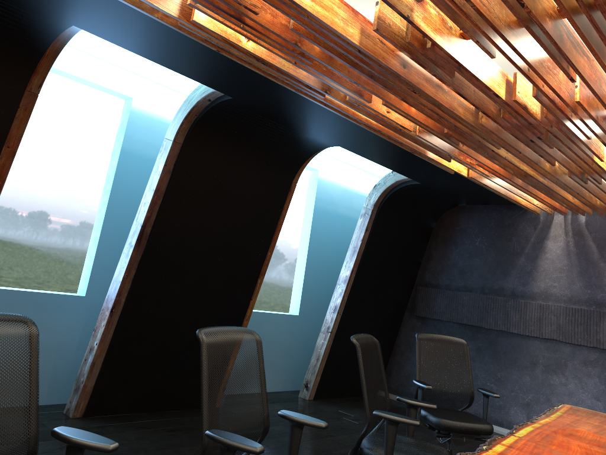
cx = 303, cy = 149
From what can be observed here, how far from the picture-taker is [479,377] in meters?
7.25

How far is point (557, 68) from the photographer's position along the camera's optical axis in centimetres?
332

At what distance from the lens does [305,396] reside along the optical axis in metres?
7.13

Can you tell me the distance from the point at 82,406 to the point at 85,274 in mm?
1311

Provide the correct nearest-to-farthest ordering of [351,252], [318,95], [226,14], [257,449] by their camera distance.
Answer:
[257,449] < [226,14] < [318,95] < [351,252]

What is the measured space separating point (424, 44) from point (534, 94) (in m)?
0.89

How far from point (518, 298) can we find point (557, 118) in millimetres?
4344

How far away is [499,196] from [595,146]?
9.58 ft

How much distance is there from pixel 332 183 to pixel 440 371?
3.91 meters

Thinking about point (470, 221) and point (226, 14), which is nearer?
point (226, 14)

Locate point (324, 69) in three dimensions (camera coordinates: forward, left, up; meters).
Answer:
(3.57, -0.14, 0.55)

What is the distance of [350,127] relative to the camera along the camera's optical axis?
5.02 metres

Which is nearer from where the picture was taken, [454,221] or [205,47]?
[205,47]

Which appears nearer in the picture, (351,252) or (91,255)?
(91,255)

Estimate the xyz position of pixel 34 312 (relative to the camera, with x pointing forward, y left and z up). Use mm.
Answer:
(5090, 2632, -1597)

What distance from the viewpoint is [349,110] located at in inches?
170

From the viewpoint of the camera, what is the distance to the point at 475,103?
12.1 ft

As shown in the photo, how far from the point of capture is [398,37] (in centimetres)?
300

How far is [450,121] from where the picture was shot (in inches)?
163

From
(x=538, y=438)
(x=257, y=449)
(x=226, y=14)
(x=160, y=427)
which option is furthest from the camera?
(x=160, y=427)

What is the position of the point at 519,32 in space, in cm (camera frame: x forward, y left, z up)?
(289, -121, 65)

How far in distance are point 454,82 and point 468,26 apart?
2.50 feet

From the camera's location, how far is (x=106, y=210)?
569cm
